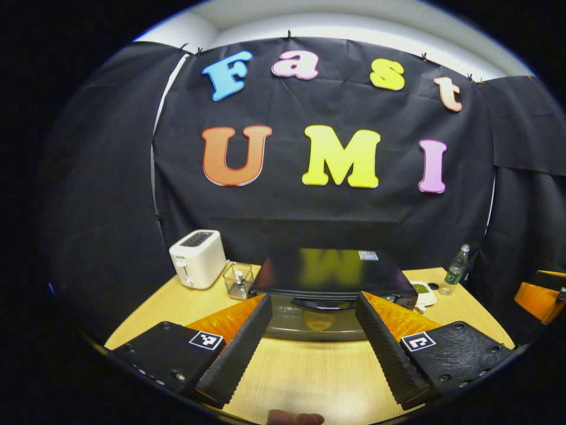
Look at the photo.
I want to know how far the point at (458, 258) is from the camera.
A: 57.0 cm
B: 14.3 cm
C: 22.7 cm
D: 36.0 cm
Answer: D: 36.0 cm
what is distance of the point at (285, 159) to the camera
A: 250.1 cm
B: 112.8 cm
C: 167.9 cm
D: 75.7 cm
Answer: D: 75.7 cm
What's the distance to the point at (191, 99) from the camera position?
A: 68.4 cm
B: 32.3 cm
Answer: A: 68.4 cm
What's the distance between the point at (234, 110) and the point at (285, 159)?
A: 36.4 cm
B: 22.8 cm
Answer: A: 36.4 cm
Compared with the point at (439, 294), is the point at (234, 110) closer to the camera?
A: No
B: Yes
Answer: A: No
